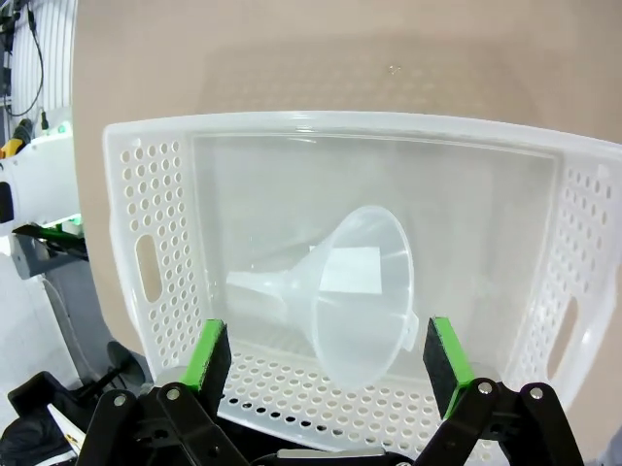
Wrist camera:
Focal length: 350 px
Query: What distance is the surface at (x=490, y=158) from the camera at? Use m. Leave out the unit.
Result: 0.189
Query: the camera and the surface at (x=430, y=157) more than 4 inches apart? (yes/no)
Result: yes
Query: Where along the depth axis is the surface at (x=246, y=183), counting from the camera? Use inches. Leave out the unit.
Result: 9.8
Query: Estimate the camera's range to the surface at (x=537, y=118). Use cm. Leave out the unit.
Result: 17.0
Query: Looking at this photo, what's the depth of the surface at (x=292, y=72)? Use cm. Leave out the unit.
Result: 21.3
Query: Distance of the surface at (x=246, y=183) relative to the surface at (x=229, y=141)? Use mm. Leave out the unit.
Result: 33
